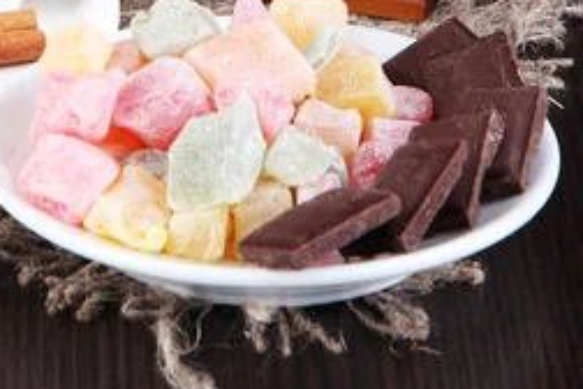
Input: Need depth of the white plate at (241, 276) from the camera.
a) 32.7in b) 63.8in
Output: a) 32.7in
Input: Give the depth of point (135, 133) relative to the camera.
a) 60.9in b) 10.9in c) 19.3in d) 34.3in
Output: d) 34.3in
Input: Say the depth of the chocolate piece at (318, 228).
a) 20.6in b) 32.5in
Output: b) 32.5in
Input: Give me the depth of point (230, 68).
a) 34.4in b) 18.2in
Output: a) 34.4in
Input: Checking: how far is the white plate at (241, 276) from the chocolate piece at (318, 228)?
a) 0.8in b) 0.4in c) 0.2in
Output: a) 0.8in
